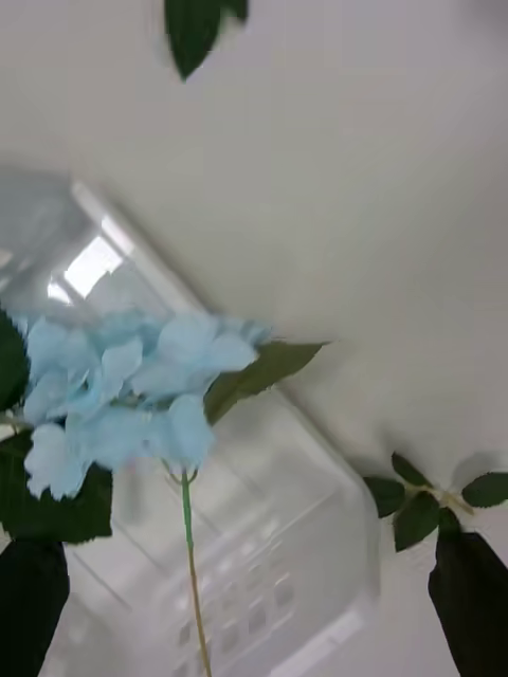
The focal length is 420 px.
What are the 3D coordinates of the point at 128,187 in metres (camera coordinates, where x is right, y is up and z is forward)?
(-0.101, 0.125, 0.340)

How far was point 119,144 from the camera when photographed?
0.337 meters

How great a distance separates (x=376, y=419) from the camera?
35.6cm

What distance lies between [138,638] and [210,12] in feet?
1.724

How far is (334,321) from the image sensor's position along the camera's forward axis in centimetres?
34.8

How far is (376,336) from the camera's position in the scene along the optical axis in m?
0.349

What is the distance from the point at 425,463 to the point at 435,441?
0.070ft

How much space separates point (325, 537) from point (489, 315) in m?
0.225

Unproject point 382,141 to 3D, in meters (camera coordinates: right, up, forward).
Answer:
(0.106, 0.161, 0.334)

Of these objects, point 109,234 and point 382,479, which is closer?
point 109,234

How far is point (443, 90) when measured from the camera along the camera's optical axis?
33.0 centimetres

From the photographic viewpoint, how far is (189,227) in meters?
0.343

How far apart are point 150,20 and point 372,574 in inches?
17.24

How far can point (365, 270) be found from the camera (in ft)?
1.129

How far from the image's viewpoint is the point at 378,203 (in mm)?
339

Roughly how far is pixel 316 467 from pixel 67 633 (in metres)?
0.243

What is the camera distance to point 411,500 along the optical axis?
0.359 metres

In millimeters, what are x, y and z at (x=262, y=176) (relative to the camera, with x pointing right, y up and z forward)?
(9, 133, 338)

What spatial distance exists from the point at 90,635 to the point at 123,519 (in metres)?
0.097
